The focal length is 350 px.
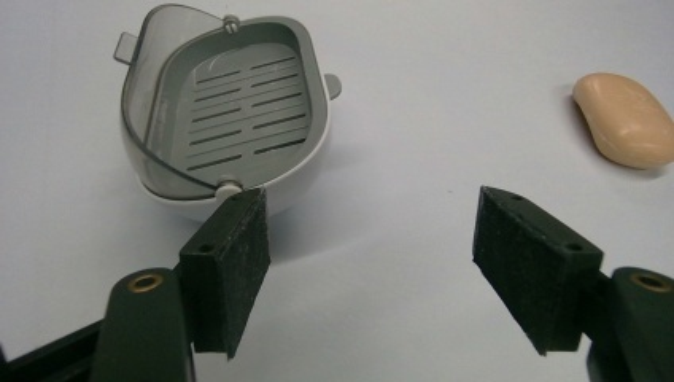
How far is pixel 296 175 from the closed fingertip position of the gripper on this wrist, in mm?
36

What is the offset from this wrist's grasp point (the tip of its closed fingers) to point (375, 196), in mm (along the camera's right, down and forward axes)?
(12, -5, 81)

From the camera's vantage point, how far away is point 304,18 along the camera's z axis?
1.007 feet

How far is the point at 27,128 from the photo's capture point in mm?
194

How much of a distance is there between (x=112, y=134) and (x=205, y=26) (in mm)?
83

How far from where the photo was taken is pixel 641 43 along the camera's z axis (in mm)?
361

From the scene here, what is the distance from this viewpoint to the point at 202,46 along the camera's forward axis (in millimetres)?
200

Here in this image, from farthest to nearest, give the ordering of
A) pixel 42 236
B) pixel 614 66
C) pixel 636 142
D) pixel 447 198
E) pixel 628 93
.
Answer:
1. pixel 614 66
2. pixel 628 93
3. pixel 636 142
4. pixel 447 198
5. pixel 42 236

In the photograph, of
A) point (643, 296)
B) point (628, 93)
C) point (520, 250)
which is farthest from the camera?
point (628, 93)

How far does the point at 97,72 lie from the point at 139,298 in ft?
0.763

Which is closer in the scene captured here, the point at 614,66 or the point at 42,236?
the point at 42,236

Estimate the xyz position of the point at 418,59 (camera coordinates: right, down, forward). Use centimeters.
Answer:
(6.8, -11.0, 28.9)

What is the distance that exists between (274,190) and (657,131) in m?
0.254

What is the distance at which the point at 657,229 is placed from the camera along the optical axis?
20.4 centimetres

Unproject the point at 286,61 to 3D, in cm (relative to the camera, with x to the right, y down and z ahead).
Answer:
(-2.8, -7.2, 19.1)

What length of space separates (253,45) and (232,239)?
0.546 ft

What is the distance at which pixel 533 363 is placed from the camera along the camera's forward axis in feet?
0.488

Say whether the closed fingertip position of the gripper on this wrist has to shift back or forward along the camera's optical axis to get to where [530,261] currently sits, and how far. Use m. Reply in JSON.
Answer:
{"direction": "back", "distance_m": 0.037}

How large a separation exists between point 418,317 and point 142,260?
0.128 meters

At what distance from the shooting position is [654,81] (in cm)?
31.4

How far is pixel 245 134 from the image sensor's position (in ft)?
0.532

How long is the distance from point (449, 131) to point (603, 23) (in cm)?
30.4

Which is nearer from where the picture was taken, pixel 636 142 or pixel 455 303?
pixel 455 303

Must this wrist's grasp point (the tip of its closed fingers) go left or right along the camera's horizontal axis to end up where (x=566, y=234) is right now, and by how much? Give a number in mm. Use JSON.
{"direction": "right", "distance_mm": 39}

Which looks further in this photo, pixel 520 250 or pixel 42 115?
pixel 42 115

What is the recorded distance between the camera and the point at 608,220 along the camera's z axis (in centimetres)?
20.4

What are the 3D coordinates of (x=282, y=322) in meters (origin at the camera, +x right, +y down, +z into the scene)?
(-0.024, 0.056, 0.147)
